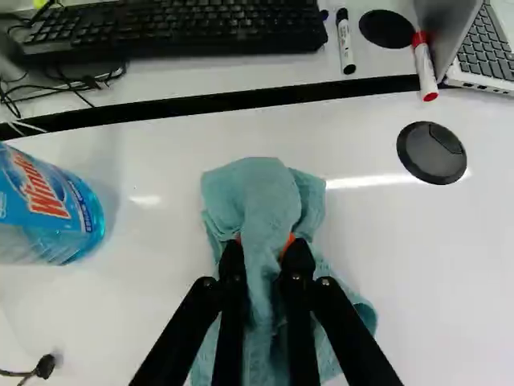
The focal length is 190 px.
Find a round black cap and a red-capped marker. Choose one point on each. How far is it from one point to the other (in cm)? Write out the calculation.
Round black cap: at (430, 152), depth ≈ 24.0 cm
Red-capped marker: at (426, 68), depth ≈ 25.6 cm
Gap in the image plane ≈ 12.0 cm
Depth gap = 25.6 - 24.0 = 1.6 cm
Straight-line distance = √(gap in the image plane² + depth gap²) = √(12.0² + 1.6²) = 12.1 cm
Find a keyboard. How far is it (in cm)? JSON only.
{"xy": [173, 28], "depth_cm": 25.7}
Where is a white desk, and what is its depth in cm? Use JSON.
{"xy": [450, 273], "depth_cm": 20.3}
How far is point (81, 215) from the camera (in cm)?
18.9
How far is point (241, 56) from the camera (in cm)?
28.2
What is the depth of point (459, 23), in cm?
19.9
